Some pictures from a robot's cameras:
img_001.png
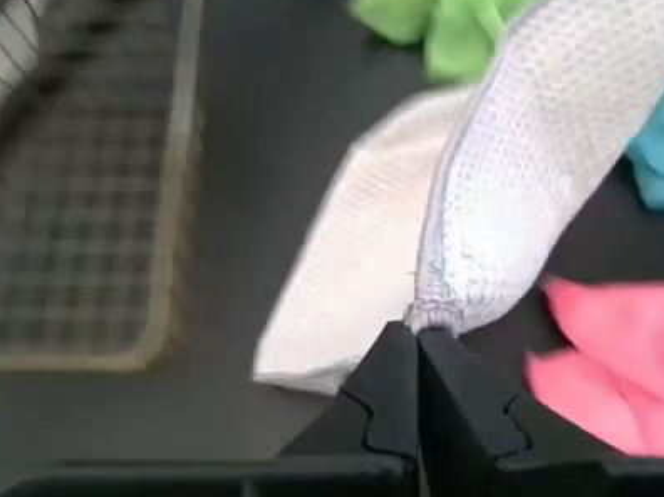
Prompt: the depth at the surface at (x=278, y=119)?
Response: around 49.1cm

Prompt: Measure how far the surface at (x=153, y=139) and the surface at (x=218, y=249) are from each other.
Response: around 12.4cm

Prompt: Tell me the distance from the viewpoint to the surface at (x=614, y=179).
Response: around 44.5cm

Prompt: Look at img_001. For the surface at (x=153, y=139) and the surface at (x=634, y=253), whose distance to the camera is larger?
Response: the surface at (x=153, y=139)

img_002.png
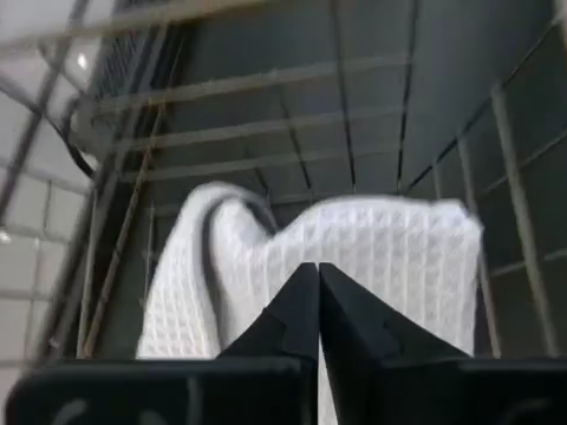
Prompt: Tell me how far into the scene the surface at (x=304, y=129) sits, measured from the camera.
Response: around 24.0cm

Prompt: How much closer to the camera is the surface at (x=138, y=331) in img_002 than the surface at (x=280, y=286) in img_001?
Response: 21.2cm

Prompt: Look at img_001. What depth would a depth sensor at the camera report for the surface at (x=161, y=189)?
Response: around 47.2cm

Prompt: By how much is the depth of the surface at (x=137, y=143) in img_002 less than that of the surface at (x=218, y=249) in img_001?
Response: 19.3cm

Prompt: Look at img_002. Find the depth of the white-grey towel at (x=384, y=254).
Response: around 14.7cm

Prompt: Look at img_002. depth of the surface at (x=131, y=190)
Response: around 25.3cm

